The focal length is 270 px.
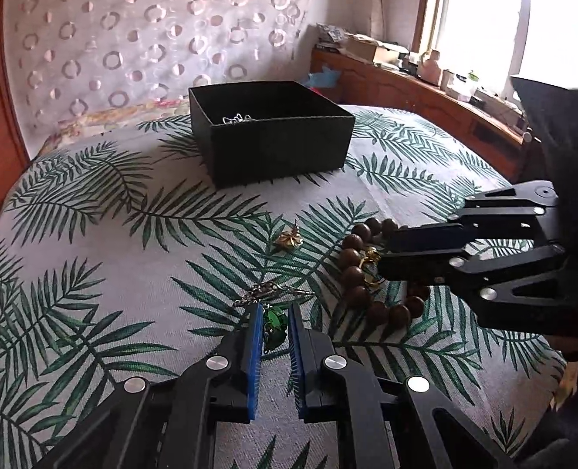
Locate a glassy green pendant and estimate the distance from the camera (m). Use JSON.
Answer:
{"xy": [275, 326], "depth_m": 0.125}

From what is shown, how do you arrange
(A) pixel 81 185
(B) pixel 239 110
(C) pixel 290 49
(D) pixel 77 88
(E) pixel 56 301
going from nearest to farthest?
(E) pixel 56 301
(A) pixel 81 185
(B) pixel 239 110
(D) pixel 77 88
(C) pixel 290 49

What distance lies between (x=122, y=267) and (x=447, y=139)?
0.496m

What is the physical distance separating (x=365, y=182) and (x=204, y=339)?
196 mm

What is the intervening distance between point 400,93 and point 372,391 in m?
1.708

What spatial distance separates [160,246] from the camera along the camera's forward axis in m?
0.163

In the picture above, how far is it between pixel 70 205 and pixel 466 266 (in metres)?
0.296

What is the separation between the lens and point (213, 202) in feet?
0.654

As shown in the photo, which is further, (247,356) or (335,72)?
(335,72)

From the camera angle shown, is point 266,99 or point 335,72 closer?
point 266,99

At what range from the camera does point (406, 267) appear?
13.9 centimetres

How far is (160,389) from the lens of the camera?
0.208ft

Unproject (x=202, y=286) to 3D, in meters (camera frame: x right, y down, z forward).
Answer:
(-0.050, 0.030, 0.146)

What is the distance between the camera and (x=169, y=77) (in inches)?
62.65

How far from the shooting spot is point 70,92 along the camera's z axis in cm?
123.9

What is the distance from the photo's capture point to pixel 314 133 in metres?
0.211

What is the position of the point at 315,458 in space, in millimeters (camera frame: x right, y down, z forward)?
(13, 99, 88)

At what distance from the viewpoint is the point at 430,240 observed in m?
0.154
